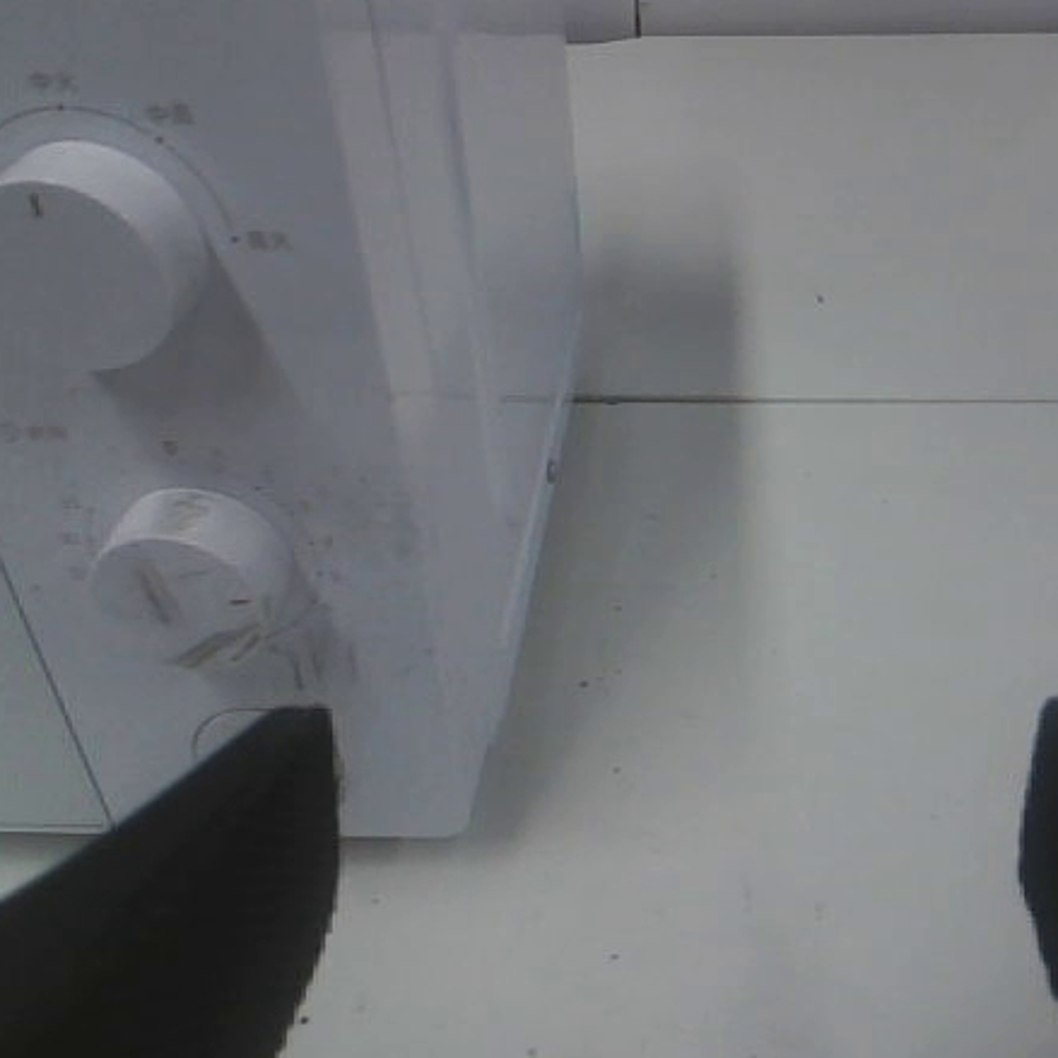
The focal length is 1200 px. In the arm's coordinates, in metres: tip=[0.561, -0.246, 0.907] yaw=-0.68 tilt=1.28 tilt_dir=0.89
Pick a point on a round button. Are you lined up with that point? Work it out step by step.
Round button: at (83, 251)
Spot straight below the gripper: below the image
Offset right in the image ≈ -0.099 m
Offset up in the image ≈ 0.111 m
Image right, in the arm's axes = (cos(yaw), sin(yaw)) = (cos(-0.68), sin(-0.68)) = (0.778, -0.629)
Image up, in the arm's axes = (-sin(yaw), cos(yaw)) = (0.629, 0.778)
Move = offset right * image right + offset up * image up = -0.099 * (0.778, -0.629) + 0.111 * (0.629, 0.778) = (-0.007, 0.149) m
New position = tip + move = (0.561, -0.246) + (-0.007, 0.149) = (0.554, -0.097) m
Distance to move = sqrt((-0.007)^2 + 0.149^2) = 0.149 m
Lined up (within 0.02 m)? 0.149 >= 0.02, so no
